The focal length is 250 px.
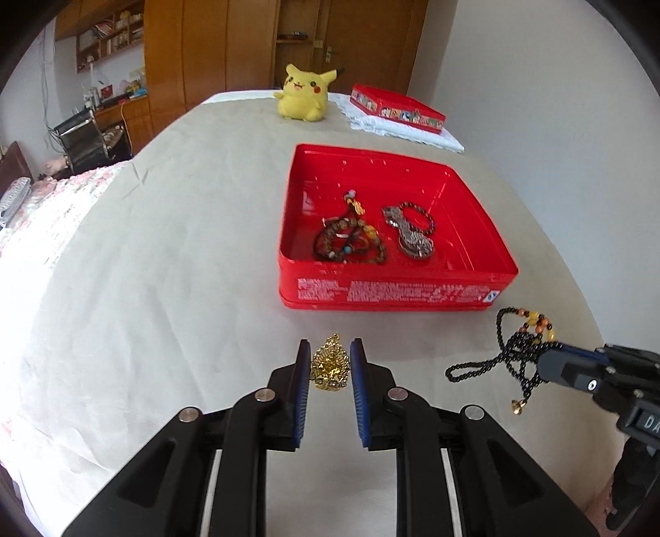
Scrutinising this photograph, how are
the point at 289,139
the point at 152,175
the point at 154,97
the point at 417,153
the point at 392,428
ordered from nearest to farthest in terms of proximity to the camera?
1. the point at 392,428
2. the point at 152,175
3. the point at 289,139
4. the point at 417,153
5. the point at 154,97

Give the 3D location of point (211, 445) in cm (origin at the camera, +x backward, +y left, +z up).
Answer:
(-6.3, 3.9, -5.4)

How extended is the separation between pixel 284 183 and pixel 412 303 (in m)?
0.26

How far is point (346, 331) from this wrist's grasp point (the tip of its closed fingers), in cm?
10.4

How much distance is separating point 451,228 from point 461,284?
0.558ft

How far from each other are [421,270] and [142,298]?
0.929 ft

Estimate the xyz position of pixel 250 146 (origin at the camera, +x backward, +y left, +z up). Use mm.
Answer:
(-441, 161, 271)

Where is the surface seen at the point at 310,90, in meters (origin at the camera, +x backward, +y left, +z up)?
(-0.486, 0.047, 0.461)

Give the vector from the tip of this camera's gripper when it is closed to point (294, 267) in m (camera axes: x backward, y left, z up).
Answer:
(-0.062, 0.027, 0.045)

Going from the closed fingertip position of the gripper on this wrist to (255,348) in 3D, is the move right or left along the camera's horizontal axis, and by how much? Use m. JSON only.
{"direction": "left", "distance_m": 0.065}

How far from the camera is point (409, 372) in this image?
0.21 m

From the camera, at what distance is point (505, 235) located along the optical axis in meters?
0.38

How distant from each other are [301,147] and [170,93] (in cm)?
209.8

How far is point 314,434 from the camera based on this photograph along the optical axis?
173 mm

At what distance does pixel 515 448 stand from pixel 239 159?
497 mm

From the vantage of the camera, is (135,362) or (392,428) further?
(135,362)

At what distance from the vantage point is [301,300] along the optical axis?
0.23m

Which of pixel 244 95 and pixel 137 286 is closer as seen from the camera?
pixel 137 286

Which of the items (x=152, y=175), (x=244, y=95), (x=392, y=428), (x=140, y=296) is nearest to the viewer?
(x=392, y=428)

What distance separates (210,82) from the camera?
136.0 centimetres

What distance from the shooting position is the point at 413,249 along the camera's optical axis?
0.30 m

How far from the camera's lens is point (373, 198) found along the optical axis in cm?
36.8

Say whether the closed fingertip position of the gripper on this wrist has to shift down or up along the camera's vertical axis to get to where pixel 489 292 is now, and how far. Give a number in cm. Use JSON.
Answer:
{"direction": "up", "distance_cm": 2.3}

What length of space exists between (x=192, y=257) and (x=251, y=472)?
0.27 meters

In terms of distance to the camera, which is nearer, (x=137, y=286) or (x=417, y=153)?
(x=137, y=286)

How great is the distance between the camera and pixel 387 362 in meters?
0.22

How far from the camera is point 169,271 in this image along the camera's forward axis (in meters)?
0.24
